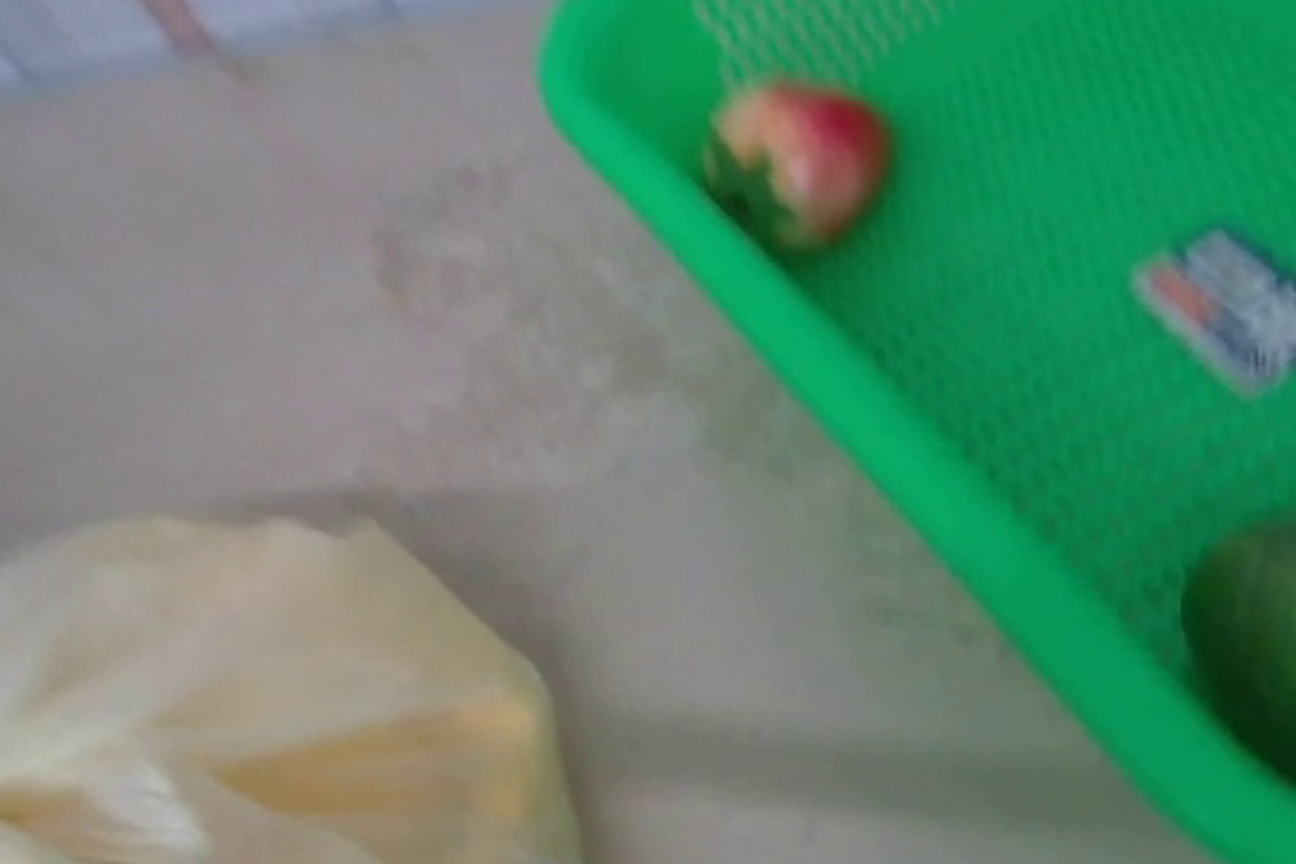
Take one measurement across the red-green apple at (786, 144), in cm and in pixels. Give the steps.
Real size ≈ 5.8 cm
Opposite edges: (735, 93), (860, 217)
Size in the image = √((860 − 735)² + (217 − 93)²) = 176 px
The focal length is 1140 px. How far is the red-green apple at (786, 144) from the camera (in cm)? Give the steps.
Depth = focal length × real size / size in the image = 1140 × 5.8 / 176 = 37.6 cm
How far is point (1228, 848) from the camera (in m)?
0.186
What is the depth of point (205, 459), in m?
0.465
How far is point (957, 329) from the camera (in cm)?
36.3
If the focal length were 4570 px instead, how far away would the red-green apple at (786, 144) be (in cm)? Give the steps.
Depth = focal length × real size / size in the image = 4570 × 5.8 / 176 = 150.6 cm
